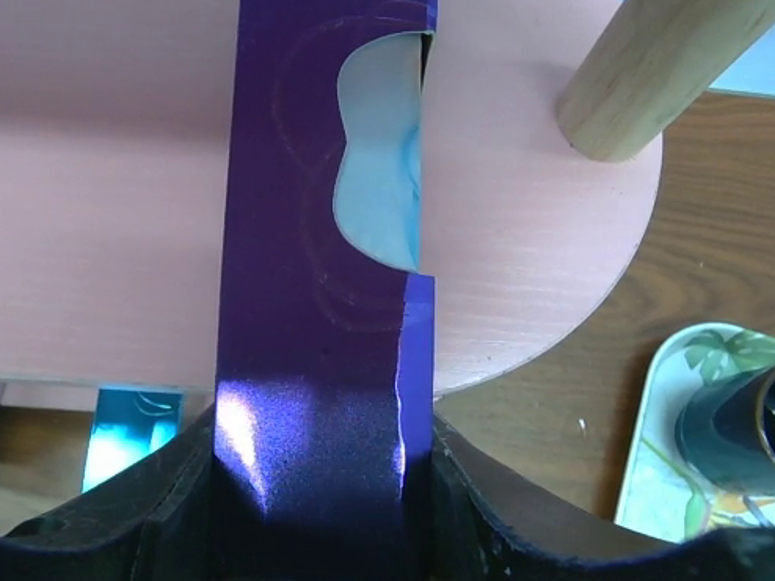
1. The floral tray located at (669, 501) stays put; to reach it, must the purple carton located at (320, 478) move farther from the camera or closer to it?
farther
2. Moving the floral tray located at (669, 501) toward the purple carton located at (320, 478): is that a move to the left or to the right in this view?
left
